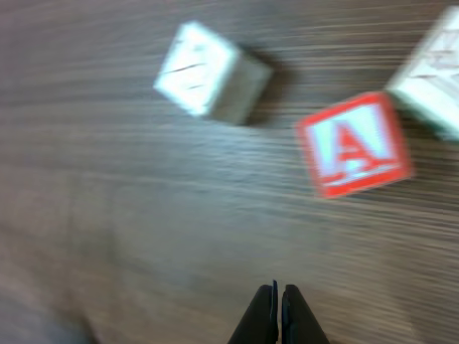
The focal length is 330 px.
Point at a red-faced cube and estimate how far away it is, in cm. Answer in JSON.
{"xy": [349, 135], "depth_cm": 10.9}
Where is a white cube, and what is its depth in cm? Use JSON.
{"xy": [211, 79], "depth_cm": 12.9}
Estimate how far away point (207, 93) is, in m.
0.130
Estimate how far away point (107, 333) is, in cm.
20.5
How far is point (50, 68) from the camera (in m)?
0.212
